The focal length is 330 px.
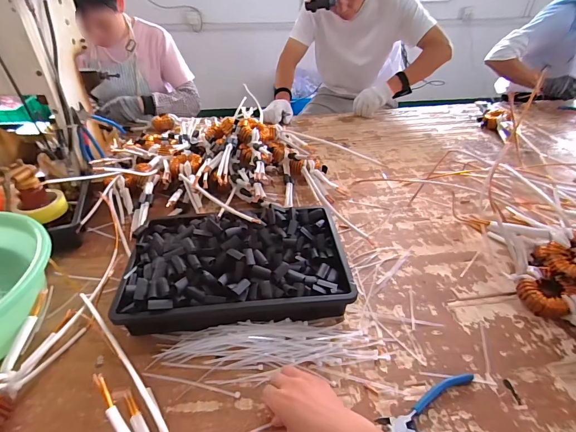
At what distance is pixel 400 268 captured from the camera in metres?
0.629

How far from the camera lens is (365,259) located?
648mm

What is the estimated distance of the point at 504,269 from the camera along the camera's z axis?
24.46 inches

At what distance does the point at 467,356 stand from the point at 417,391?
0.328 ft

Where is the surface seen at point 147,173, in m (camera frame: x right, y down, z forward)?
(-0.313, -0.094, 0.746)

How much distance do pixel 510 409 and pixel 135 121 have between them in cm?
119.3

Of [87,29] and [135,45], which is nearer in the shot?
[87,29]

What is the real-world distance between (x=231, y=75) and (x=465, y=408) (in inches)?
109.40

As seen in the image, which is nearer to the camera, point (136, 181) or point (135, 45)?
point (136, 181)

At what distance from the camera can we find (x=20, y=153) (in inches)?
35.35

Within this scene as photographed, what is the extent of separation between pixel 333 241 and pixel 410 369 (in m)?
0.234

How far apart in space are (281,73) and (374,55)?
0.347 m

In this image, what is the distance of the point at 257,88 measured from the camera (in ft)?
9.142

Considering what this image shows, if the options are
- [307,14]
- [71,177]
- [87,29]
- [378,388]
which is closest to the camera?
[378,388]

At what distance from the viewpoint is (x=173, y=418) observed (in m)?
0.420

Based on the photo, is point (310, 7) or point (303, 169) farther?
point (310, 7)

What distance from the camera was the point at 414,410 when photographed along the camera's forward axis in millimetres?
420

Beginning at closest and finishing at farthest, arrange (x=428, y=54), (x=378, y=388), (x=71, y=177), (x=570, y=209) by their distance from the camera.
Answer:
(x=378, y=388)
(x=570, y=209)
(x=71, y=177)
(x=428, y=54)

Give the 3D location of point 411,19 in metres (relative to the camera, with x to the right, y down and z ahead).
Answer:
(0.409, -0.653, 1.106)

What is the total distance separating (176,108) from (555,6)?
143.4 cm

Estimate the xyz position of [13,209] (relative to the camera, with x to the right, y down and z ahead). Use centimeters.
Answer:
(-54.8, -1.4, 66.6)

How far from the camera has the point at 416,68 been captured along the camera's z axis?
1155mm

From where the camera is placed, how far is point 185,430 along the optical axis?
0.409m
